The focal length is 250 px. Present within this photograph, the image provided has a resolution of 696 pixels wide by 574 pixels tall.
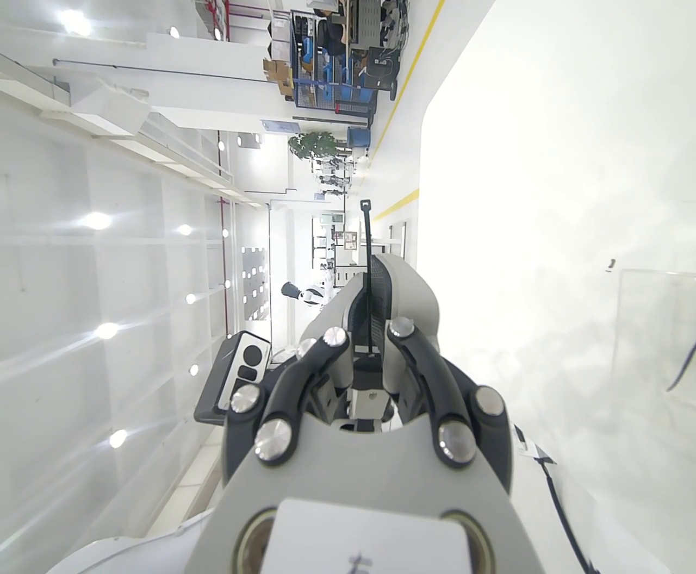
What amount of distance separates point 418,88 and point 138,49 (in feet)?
15.28

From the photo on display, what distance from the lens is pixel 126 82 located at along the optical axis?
12.699 ft

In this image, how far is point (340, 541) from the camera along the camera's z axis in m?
0.04

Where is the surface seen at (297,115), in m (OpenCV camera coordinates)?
(-1.259, -2.700, 4.266)

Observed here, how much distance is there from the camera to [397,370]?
0.09 m

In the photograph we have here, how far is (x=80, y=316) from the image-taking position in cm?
350.8

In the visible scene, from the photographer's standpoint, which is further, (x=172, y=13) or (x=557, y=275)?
(x=172, y=13)

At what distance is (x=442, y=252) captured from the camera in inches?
20.35

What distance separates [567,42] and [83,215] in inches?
220.66

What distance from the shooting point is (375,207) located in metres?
4.34

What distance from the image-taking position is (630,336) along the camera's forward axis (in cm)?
19.0

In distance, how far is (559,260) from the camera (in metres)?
0.25

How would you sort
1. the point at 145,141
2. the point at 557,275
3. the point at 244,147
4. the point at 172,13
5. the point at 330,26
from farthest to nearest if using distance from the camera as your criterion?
the point at 244,147
the point at 172,13
the point at 145,141
the point at 330,26
the point at 557,275

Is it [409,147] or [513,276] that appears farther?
[409,147]

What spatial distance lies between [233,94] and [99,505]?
21.684 ft

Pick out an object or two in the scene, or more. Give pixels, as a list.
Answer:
- black zip tie (367, 239)

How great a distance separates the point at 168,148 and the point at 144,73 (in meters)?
1.09

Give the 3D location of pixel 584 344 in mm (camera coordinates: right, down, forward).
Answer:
(200, 71, 225)
